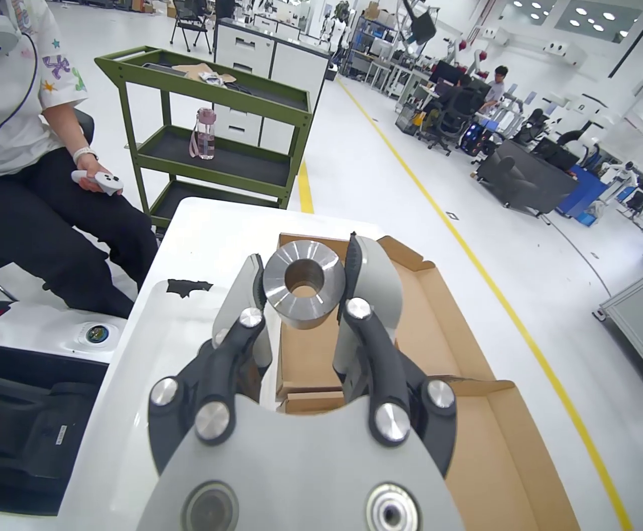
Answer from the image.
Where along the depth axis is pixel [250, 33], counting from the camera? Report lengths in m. approximately 1.34 meters
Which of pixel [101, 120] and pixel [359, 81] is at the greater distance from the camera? pixel [359, 81]
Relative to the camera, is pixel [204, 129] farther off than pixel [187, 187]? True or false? false
